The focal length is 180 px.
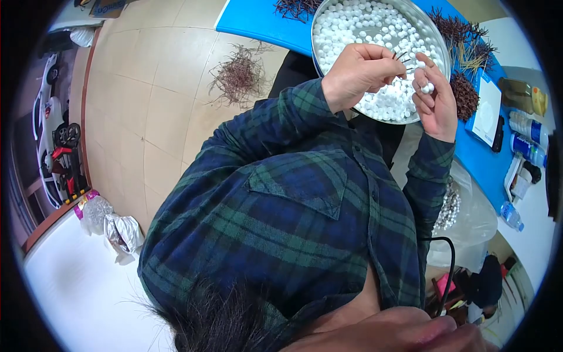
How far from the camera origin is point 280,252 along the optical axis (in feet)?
0.446

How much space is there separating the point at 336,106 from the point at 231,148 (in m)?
0.160

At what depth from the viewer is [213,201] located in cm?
15.6

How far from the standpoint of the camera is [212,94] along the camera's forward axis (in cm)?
97.8

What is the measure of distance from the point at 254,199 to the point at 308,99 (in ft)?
0.435

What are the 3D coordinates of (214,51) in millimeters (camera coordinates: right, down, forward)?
(-431, -756, 846)

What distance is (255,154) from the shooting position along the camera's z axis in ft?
0.914

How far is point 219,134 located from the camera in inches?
10.66

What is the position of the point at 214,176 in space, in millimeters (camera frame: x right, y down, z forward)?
(-81, 0, 194)

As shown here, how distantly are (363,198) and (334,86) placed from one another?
0.129 metres

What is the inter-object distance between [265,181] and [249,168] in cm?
3.8

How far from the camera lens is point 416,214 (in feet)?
0.912

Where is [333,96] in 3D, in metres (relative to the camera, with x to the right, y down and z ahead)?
(0.056, -0.092, 0.191)

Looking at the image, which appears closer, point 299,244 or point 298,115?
point 299,244

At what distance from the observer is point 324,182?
0.172m

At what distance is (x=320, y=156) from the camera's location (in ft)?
0.671

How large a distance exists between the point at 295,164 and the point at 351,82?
0.367 feet

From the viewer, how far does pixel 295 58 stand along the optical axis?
0.419 m

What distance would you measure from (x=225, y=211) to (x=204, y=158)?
0.378 ft
